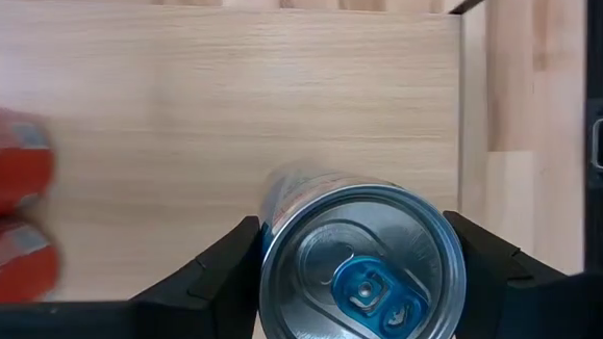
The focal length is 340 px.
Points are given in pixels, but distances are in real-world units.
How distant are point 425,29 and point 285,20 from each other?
0.096m

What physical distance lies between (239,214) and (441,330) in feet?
0.548

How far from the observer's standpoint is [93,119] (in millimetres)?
218

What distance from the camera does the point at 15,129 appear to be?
192 mm

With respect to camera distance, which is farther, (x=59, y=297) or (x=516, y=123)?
(x=516, y=123)

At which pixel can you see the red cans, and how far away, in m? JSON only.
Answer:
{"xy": [10, 264], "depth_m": 0.178}

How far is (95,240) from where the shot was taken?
223 mm

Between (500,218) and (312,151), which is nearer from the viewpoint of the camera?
(312,151)

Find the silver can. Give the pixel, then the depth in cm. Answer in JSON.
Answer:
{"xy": [361, 258], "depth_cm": 8.2}

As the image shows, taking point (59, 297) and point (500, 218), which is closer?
point (59, 297)

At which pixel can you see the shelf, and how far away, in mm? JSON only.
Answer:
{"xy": [231, 121], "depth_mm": 226}

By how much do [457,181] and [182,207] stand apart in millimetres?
194

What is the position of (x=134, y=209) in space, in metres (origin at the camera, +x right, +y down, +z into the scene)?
(-0.110, 0.027, 0.224)

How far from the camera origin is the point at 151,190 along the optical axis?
224 millimetres

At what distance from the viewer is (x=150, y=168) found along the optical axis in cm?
22.3

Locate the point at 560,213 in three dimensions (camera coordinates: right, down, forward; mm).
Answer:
(233, 40, 295)

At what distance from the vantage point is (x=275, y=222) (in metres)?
0.086

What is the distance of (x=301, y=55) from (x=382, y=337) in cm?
18.7

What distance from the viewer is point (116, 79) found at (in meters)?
0.217

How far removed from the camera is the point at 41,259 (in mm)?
203
